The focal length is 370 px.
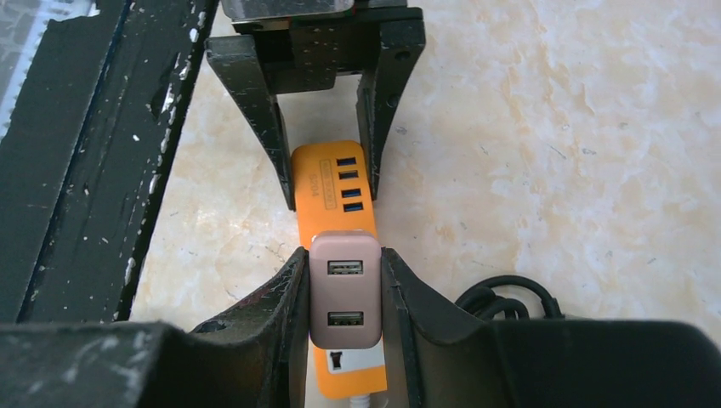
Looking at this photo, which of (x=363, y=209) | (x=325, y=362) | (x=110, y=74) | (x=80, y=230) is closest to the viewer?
(x=325, y=362)

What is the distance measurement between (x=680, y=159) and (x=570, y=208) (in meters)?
0.099

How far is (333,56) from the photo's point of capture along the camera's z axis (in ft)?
0.635

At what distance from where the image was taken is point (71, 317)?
247mm

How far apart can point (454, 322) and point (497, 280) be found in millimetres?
192

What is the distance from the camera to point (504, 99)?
288mm

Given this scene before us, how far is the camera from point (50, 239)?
0.256 m

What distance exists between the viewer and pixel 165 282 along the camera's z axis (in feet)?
0.837

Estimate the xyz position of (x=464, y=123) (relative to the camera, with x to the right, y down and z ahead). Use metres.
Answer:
(0.080, -0.064, 0.284)

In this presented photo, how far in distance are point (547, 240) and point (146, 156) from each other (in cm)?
30.2

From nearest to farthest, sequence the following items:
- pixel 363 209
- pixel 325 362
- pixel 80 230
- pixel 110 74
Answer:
pixel 325 362
pixel 363 209
pixel 80 230
pixel 110 74

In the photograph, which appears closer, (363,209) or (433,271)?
(363,209)

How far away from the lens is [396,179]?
27.4 centimetres

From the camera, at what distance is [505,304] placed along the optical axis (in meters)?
0.230

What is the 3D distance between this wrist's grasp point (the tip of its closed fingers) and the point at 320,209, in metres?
0.090

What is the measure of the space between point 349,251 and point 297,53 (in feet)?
0.358

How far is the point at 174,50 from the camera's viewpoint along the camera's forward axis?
0.952ft

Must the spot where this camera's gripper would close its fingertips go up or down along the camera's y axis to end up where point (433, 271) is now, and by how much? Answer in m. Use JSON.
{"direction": "down", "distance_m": 0.026}

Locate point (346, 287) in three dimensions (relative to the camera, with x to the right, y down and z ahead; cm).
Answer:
(-0.5, 2.8, 12.7)

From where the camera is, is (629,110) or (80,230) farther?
(629,110)

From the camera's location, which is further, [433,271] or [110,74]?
[110,74]

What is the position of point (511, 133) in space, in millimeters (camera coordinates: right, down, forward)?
(116, -57, 283)

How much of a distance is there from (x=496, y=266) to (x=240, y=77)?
20.6 cm

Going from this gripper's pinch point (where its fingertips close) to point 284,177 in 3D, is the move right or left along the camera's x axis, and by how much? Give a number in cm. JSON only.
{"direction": "left", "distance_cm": 4.3}

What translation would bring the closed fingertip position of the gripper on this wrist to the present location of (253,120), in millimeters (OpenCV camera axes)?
(-52, -66, 44)

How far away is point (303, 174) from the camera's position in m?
0.239

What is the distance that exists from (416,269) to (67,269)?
0.799 feet
